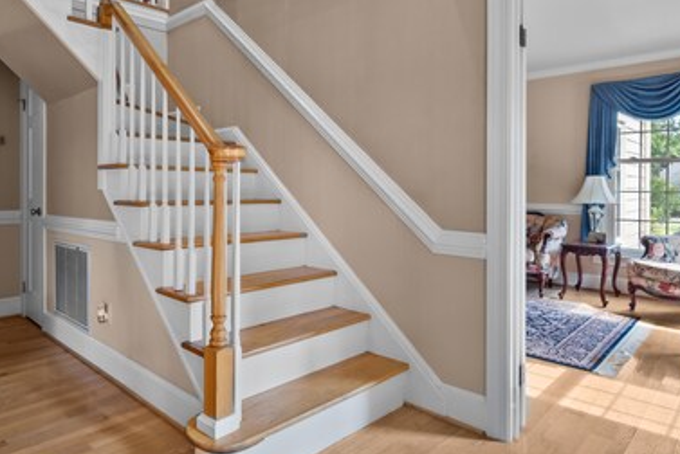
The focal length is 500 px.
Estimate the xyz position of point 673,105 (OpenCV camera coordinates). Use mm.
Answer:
(3337, -1267, 5558)

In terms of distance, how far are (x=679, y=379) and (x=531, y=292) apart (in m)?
2.35

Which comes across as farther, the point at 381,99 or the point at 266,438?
the point at 381,99

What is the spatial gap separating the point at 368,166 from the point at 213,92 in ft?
5.04

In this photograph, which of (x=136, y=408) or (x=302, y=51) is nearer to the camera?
(x=136, y=408)

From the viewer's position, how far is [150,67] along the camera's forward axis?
227 cm

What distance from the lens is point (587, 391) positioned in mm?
2953

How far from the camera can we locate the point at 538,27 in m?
4.84

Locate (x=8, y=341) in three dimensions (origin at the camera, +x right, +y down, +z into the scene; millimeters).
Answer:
(-2378, 820, 3325)

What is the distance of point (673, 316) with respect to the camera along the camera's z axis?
4679mm

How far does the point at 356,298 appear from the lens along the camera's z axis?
2.81 m

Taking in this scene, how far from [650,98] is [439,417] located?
15.5 feet

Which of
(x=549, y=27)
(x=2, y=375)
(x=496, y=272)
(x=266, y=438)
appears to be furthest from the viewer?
(x=549, y=27)

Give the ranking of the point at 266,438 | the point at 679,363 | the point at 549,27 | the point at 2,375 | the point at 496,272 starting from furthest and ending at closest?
the point at 549,27 → the point at 679,363 → the point at 2,375 → the point at 496,272 → the point at 266,438

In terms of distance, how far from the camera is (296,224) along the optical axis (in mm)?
3084

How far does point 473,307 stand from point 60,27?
2632 mm

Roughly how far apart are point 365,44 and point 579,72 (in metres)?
4.37

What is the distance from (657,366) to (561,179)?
335cm

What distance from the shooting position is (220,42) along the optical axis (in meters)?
3.46

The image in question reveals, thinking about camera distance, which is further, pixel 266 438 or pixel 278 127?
pixel 278 127

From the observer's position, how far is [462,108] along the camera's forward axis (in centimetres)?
239

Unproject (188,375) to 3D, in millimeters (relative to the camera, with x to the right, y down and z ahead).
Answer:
(-692, 665, 2213)

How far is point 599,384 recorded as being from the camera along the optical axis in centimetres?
306
